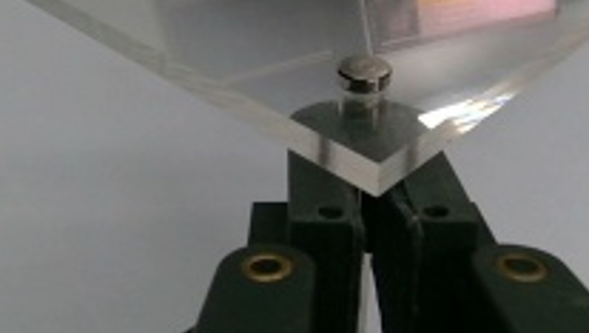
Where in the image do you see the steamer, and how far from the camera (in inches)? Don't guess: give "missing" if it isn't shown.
missing
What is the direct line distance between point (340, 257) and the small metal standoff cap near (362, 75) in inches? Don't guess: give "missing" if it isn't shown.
1.0 inches
